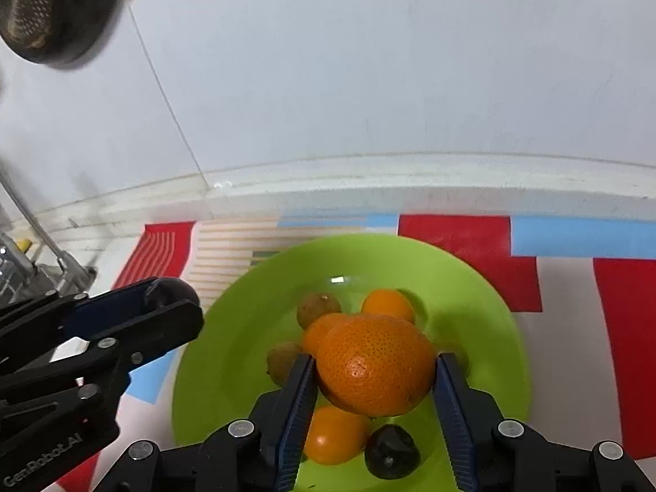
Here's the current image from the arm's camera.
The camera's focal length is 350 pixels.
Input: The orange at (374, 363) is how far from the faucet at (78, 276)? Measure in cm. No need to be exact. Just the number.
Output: 44
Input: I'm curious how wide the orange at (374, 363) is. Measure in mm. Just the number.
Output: 38
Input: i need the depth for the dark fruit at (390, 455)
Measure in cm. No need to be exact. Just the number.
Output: 15
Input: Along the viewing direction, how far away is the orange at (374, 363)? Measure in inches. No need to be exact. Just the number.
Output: 4
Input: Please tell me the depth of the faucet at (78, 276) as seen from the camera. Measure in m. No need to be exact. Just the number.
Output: 0.32
